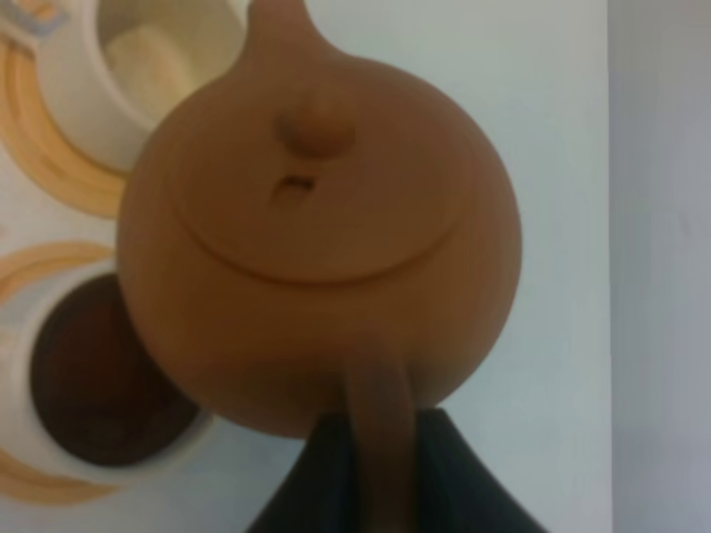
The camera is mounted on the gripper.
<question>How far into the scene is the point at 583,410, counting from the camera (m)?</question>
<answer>0.394 m.</answer>
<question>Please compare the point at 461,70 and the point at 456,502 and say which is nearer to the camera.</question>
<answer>The point at 456,502.</answer>
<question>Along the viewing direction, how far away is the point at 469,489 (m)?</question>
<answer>0.088 m.</answer>
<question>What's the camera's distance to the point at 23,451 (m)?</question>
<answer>0.153 m.</answer>
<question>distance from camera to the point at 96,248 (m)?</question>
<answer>0.203 m.</answer>
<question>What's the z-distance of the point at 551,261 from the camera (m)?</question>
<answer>0.391 m.</answer>
